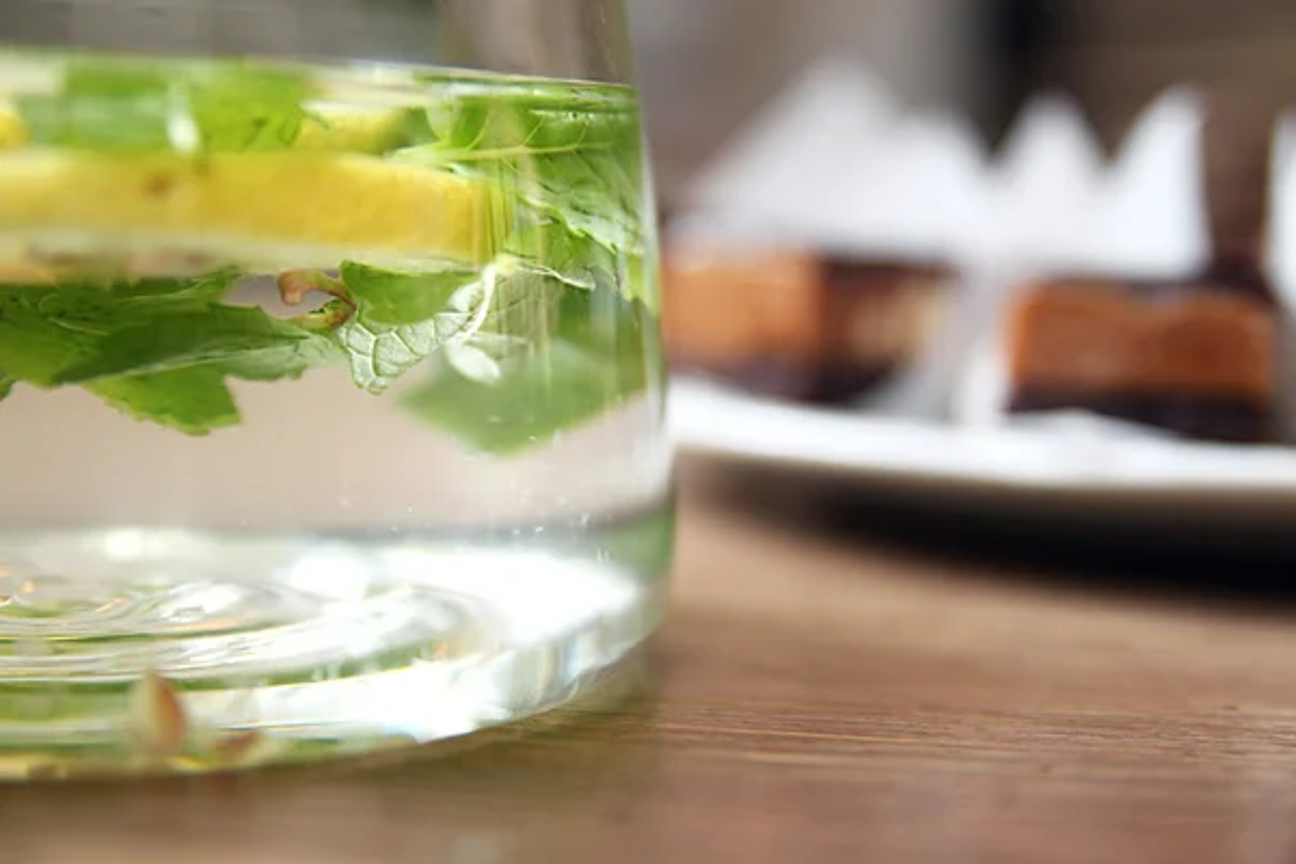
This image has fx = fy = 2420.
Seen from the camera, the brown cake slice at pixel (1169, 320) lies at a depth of 0.504 metres.
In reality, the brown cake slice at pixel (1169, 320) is 0.055 metres wide.
